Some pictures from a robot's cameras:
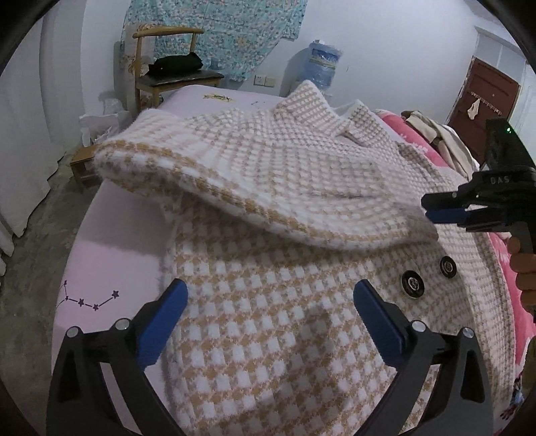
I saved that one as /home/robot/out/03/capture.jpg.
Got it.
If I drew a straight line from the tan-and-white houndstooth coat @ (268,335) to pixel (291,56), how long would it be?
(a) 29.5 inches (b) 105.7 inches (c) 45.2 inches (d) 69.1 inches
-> d
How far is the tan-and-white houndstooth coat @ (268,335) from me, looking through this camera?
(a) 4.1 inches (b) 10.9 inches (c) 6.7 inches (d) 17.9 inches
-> a
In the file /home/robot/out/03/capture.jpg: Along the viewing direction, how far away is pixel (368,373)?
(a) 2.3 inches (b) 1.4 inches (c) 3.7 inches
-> c
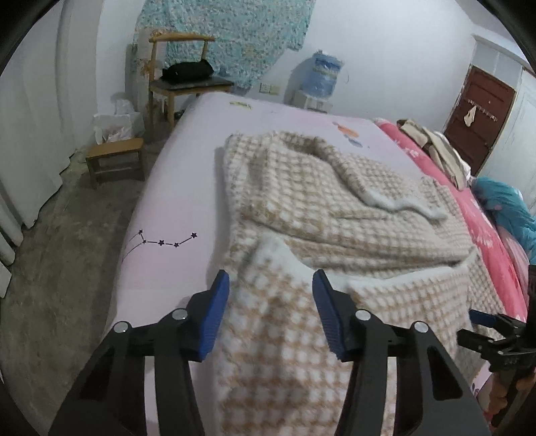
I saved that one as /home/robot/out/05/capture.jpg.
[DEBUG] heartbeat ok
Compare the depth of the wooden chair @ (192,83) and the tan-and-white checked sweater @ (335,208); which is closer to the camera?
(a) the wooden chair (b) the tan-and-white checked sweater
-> b
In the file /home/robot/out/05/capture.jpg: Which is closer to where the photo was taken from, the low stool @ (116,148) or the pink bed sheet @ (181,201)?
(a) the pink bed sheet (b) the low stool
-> a
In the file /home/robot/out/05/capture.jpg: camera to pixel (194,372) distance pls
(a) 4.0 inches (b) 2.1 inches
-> a
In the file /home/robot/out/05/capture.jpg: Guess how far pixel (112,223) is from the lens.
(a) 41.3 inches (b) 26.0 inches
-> b
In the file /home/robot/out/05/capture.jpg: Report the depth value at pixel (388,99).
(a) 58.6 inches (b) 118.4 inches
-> a
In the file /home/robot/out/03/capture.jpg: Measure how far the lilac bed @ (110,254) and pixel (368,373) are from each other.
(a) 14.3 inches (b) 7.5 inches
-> b
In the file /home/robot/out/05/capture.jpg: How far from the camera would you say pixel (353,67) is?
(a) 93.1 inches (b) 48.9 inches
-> b
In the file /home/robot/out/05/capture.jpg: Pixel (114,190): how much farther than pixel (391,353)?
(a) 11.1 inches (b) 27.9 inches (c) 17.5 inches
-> b
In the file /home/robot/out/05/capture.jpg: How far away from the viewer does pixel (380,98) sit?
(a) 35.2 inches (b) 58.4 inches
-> b
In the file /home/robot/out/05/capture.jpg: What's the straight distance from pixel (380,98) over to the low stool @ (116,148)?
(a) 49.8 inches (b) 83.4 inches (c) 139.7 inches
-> b
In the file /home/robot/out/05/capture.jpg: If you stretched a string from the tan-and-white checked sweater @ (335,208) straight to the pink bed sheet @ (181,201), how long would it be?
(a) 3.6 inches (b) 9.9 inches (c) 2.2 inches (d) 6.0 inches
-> d
